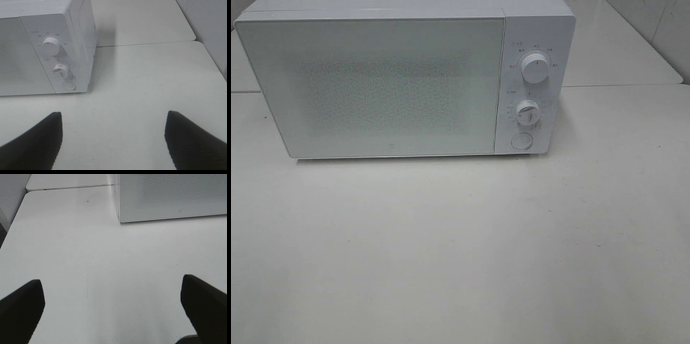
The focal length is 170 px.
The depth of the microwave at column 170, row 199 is 477 mm.
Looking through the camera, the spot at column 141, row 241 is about 489 mm away.
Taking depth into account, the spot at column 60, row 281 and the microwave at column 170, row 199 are 357 mm apart.
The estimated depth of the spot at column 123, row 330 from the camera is 337 mm.
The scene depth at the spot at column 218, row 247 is 459 mm.
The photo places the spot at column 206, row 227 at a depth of 510 mm.
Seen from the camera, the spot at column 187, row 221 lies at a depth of 531 mm.
